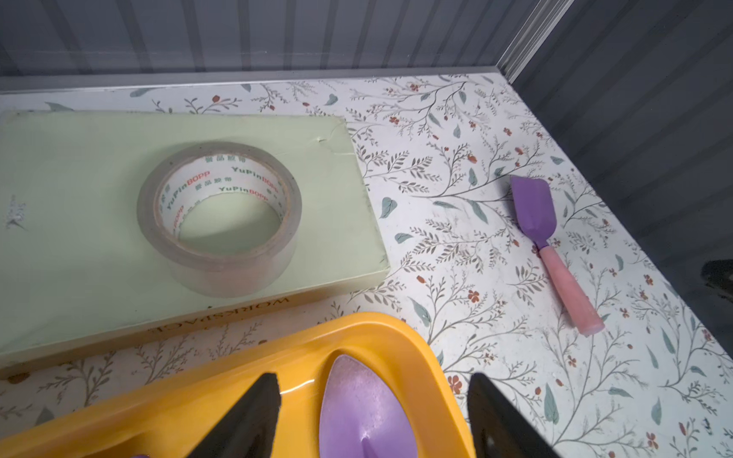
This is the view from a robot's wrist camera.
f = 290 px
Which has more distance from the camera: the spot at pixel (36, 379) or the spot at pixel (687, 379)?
The spot at pixel (687, 379)
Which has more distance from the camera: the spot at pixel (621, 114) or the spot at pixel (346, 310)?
The spot at pixel (621, 114)
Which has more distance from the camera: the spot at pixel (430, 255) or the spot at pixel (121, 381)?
The spot at pixel (430, 255)
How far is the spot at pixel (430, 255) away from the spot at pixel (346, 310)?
Approx. 4 inches
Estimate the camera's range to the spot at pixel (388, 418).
Approx. 8 inches
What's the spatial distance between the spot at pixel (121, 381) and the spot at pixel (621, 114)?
Approx. 28 inches
